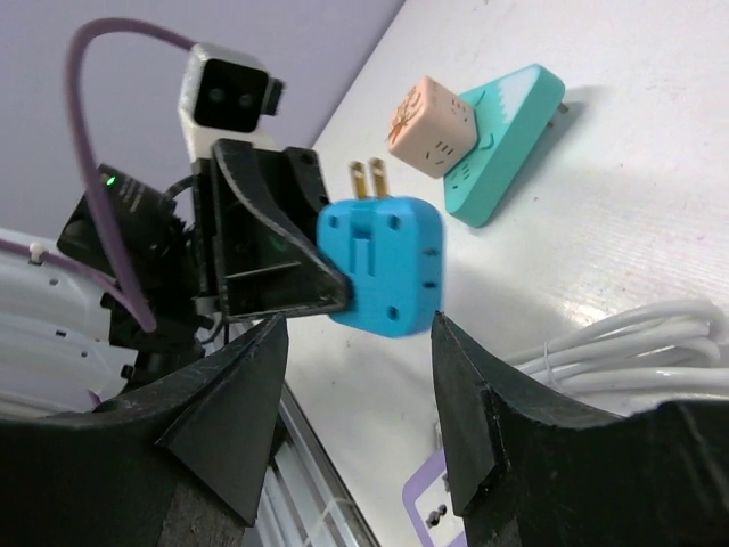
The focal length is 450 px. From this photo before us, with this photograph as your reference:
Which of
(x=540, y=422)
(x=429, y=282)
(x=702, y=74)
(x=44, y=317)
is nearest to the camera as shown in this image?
(x=540, y=422)

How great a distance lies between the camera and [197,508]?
0.077 m

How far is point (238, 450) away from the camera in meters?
0.097

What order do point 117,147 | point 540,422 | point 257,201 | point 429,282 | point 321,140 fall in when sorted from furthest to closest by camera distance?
point 321,140 → point 117,147 → point 257,201 → point 429,282 → point 540,422

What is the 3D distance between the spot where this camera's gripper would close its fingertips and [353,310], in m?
0.050

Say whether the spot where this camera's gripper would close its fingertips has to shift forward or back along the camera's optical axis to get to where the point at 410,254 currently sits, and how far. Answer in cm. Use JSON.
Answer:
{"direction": "forward", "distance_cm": 2.3}

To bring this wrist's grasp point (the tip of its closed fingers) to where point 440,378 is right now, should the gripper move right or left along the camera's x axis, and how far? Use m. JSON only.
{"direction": "right", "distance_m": 0.024}

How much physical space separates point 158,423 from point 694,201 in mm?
307

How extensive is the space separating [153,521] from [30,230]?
2.458ft

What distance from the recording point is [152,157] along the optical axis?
680 millimetres

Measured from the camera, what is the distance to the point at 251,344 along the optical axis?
0.113 meters

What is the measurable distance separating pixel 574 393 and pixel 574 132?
21.1 centimetres

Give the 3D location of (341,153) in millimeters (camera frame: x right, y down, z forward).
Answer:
(-49, -179, 678)

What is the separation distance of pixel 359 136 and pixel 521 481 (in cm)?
63.9

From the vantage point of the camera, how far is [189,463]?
0.072 meters

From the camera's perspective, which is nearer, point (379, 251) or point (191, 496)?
point (191, 496)

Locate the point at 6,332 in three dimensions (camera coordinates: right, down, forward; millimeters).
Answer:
(-303, 50, 365)

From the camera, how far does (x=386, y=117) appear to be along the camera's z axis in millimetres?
619

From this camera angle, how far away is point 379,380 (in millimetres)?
396

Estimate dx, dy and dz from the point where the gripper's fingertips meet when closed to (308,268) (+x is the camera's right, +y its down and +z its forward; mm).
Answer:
(-25, -20, 61)

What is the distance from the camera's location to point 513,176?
0.369 m

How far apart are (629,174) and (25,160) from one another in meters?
0.730

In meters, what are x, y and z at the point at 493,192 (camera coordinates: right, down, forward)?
(0.100, -0.066, 0.370)

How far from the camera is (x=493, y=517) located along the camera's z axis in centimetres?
7.4

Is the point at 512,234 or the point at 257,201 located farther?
the point at 512,234

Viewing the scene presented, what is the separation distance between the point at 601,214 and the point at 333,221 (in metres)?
0.203

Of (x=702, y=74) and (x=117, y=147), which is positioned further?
(x=117, y=147)
